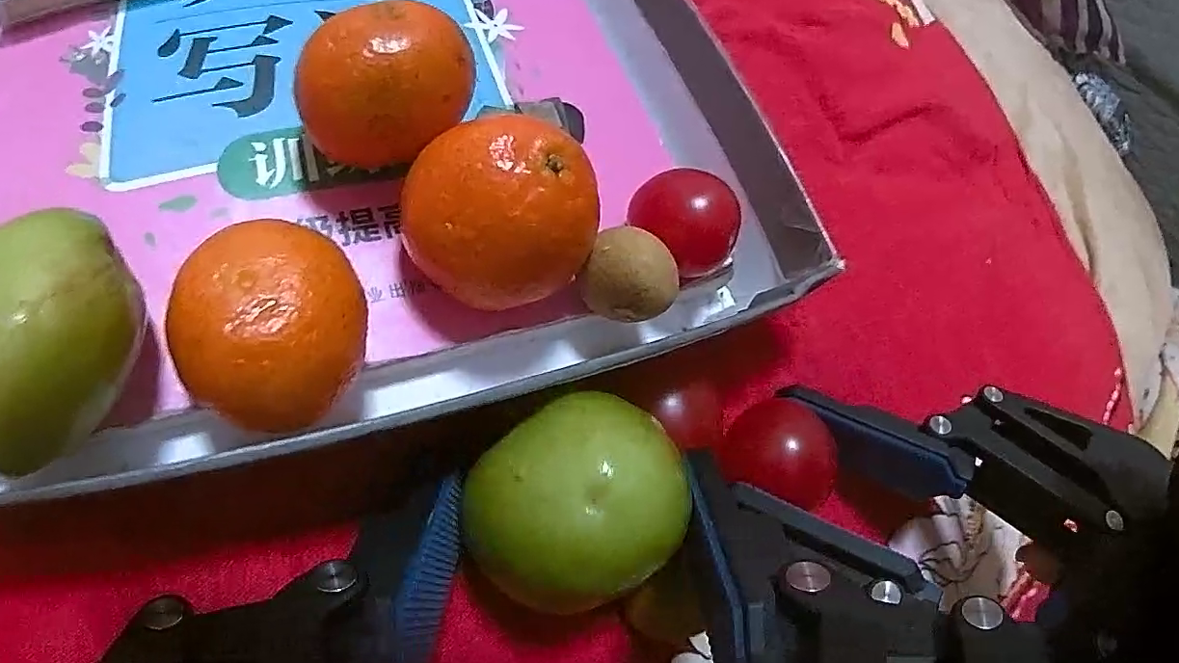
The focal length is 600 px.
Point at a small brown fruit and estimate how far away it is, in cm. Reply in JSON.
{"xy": [631, 273], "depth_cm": 13.3}
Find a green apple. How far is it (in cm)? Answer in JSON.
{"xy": [576, 499], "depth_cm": 8.9}
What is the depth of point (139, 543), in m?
0.086
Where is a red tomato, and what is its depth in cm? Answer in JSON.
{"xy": [684, 222], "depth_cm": 14.4}
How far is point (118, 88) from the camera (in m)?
0.114
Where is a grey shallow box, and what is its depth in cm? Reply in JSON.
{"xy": [668, 8], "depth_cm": 18.4}
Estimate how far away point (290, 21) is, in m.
0.144
